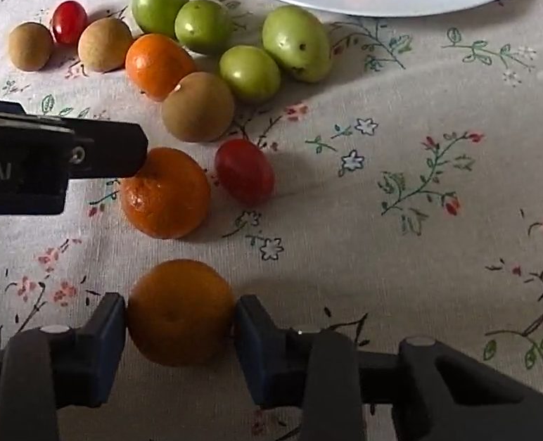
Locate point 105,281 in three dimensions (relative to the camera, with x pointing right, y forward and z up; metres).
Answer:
(-0.062, 0.190, -0.024)

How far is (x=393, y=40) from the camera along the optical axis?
9.06 inches

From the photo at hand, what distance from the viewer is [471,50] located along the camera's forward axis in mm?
221

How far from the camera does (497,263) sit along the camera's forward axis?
0.171 meters

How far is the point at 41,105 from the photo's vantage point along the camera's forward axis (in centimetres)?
24.5

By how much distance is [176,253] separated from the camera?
0.191 m

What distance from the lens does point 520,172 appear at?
18.7cm

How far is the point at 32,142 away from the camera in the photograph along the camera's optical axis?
102mm

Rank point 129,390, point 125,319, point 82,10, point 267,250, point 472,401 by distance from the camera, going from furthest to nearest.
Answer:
point 82,10 > point 267,250 > point 129,390 > point 125,319 > point 472,401

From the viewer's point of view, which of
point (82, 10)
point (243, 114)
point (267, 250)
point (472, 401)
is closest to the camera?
point (472, 401)

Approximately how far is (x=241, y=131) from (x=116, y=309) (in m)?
0.111

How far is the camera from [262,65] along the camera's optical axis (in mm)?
210

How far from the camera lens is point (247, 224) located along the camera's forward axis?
0.194 meters

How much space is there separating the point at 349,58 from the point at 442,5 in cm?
5.2

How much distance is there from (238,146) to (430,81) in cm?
9.0

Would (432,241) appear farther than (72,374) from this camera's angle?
Yes

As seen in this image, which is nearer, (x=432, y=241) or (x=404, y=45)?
(x=432, y=241)

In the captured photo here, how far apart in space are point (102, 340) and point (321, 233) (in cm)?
10.1

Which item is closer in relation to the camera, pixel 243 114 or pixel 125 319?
pixel 125 319

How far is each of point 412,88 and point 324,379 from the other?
6.38 inches

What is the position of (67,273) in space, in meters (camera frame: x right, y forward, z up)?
(-0.079, 0.194, -0.022)

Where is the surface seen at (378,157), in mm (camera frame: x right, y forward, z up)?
(42, 201, 24)

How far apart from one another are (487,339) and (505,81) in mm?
113
